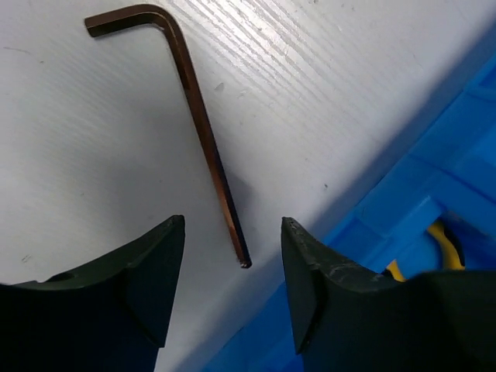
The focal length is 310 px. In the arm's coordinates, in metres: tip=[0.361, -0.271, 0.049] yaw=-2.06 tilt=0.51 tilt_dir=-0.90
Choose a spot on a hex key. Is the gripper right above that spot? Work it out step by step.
Hex key: pixel (101, 25)
Where the gripper would land: (221, 194)
Gap right in the picture ≈ -0.052 m
Gap up in the picture ≈ 0.089 m
Picture right, in the arm's axes = (cos(yaw), sin(yaw)) = (cos(-2.06), sin(-2.06)) = (-0.470, -0.883)
Picture up, in the arm's axes = (-sin(yaw), cos(yaw)) = (0.883, -0.470)
Move = gap right × picture right + gap up × picture up = -0.052 × (-0.470, -0.883) + 0.089 × (0.883, -0.470) = (0.103, 0.004) m
New position = tip + move = (0.361, -0.271) + (0.103, 0.004) = (0.464, -0.267) m
Distance to move = √(0.103² + 0.004²) = 0.103 m
Lined up (within 0.02 m)? 0.103 ≥ 0.02, so no
